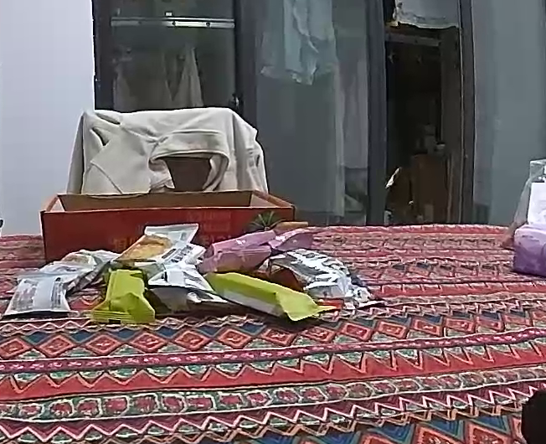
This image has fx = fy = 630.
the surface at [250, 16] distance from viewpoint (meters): 2.439
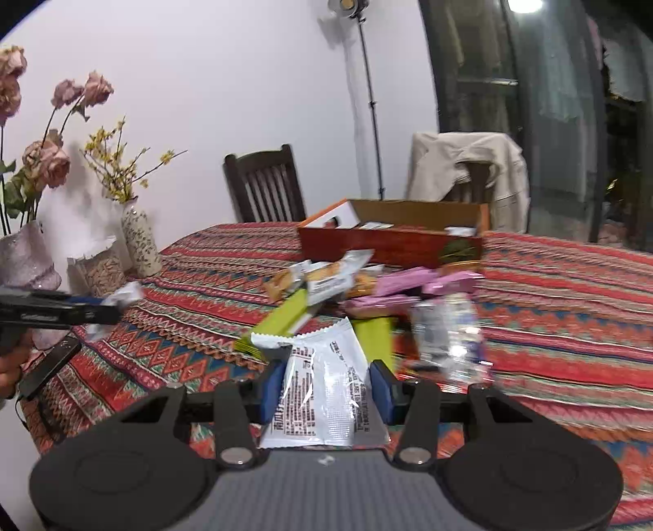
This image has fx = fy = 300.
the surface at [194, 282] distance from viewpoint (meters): 0.563
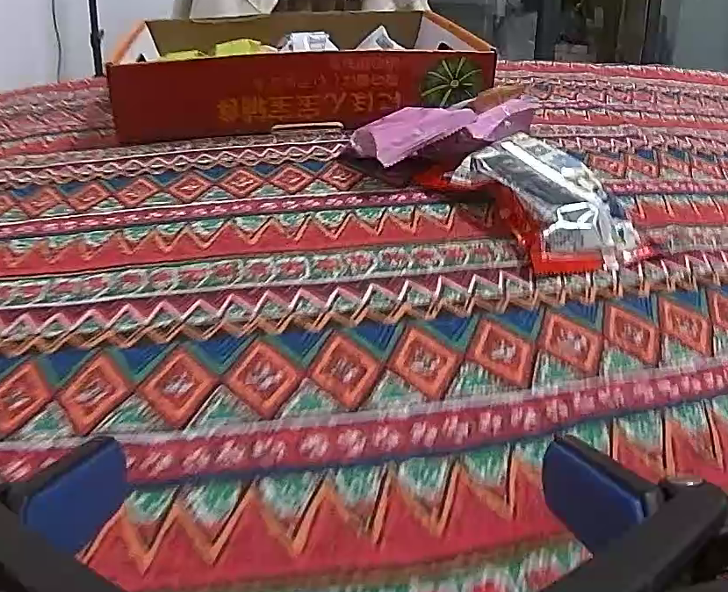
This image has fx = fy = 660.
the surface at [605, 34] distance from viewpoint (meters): 3.514
